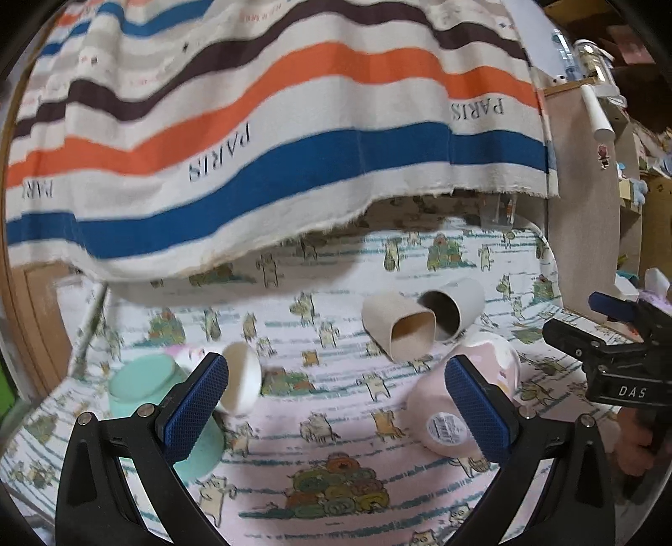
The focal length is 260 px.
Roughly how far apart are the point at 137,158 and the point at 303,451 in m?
0.468

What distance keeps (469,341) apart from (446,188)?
9.32 inches

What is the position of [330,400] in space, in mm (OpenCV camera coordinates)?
(-4, 131, 262)

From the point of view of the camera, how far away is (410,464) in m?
0.168

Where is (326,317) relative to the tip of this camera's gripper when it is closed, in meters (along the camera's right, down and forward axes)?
(-0.013, 0.024, 0.282)

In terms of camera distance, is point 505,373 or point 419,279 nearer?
point 505,373

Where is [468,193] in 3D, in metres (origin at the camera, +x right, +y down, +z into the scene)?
(0.349, -0.228, 0.584)

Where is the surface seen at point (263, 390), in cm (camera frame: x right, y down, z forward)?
(-8.3, 12.9, 27.5)

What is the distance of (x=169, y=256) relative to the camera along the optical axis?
29.9 centimetres

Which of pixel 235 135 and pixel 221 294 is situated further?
pixel 221 294

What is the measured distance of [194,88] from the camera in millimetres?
271

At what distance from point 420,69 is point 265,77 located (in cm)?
23.5

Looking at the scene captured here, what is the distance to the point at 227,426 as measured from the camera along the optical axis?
0.712ft

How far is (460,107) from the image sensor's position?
1.261 ft

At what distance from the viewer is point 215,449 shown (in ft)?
0.571

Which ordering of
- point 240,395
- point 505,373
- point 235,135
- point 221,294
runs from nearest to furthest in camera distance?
point 505,373 → point 240,395 → point 235,135 → point 221,294

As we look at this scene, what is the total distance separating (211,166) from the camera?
31.5cm

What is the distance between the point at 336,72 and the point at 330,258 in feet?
0.905

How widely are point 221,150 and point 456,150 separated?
41.4 centimetres

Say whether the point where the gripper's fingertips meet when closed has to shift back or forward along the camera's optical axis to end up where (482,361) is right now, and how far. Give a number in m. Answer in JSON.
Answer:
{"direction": "forward", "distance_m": 0.039}

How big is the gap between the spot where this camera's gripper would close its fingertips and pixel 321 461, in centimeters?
13.0

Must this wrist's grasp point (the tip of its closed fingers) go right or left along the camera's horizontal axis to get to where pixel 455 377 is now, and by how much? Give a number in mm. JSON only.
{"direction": "right", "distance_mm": 52}

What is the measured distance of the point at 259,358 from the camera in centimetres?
34.9

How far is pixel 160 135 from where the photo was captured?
0.290 metres

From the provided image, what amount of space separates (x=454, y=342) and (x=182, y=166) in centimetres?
49.3

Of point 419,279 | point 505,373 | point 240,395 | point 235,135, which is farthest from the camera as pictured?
point 419,279

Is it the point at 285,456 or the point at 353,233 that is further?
the point at 353,233
